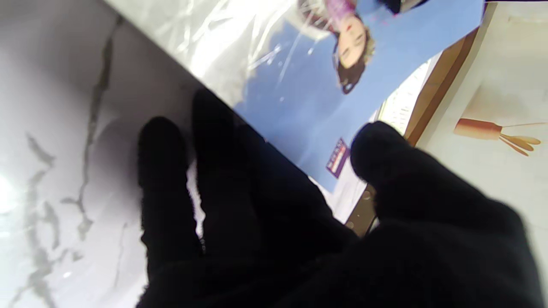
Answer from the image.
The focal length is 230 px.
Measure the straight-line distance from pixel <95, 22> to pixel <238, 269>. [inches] 3.5
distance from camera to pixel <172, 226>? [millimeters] 78
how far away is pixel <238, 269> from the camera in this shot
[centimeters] 6.4
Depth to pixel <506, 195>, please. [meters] 0.440
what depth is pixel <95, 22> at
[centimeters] 7.3
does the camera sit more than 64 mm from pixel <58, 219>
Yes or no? Yes.
